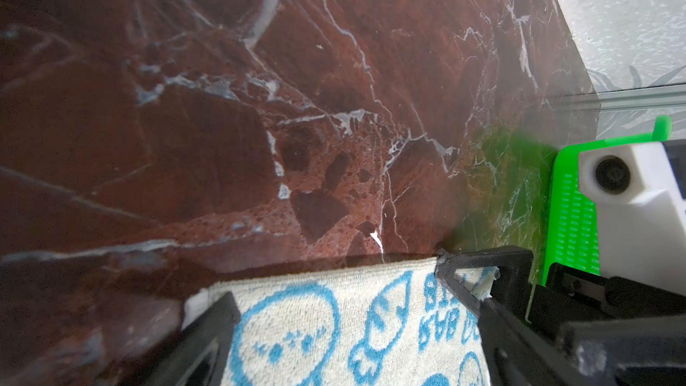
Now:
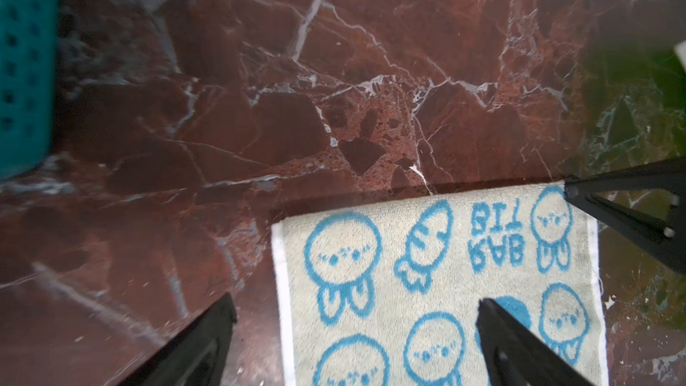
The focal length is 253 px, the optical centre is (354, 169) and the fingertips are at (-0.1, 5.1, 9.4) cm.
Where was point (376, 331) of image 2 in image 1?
out of view
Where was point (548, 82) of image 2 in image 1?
[490, 158]
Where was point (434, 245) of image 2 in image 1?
[393, 325]
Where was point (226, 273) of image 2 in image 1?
out of view
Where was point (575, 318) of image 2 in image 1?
out of view
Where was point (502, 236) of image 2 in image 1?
[446, 311]
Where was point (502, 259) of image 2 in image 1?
[441, 335]
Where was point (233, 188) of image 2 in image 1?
[56, 267]
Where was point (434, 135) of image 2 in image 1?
[401, 197]
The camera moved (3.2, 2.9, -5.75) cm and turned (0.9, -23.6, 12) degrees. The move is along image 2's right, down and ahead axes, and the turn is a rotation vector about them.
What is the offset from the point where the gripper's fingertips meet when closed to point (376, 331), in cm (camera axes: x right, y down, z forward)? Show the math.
In image 1: out of view, so can't triangulate
Depth ≈ 16.8 cm
Right of the camera ≈ 1.5 cm
Down from the camera ≈ 10.0 cm
Offset = (right, down, depth) − fingertips = (1.5, 10.0, 16.8) − (-0.1, 5.1, 9.4) = (1.6, 4.9, 7.4) cm
If I closed now, would that point be between the fingertips? no
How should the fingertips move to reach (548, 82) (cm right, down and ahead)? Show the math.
In image 1: (490, 158)
Lens distortion: small
Without the rotation = (490, 158) rotated by (-0.9, 23.6, -12) degrees = (666, 104)
Disparity in x = 666 − 548 = 118 px
Pixels from centre = 666 − 354 = 312 px
Depth = (focal length × move right − pixels from centre × move ahead) ÷ disparity = (253 × 3.2 − 312 × (-5.75)) ÷ 118 = (809.6 − (-1794)) ÷ 118 = 2603.6 ÷ 118 = 22.1 cm
Right of the camera ≈ 17.0 cm
Down from the camera ≈ -7.0 cm
Offset = (right, down, depth) − fingertips = (17.0, -7.0, 22.1) − (-0.1, 5.1, 9.4) = (17.1, -12.1, 12.7) cm
If I closed now, would that point be between the fingertips? no
